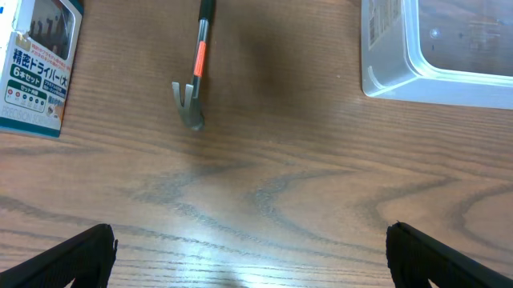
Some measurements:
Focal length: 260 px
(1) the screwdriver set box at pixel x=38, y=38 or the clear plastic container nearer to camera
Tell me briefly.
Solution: That's the screwdriver set box.
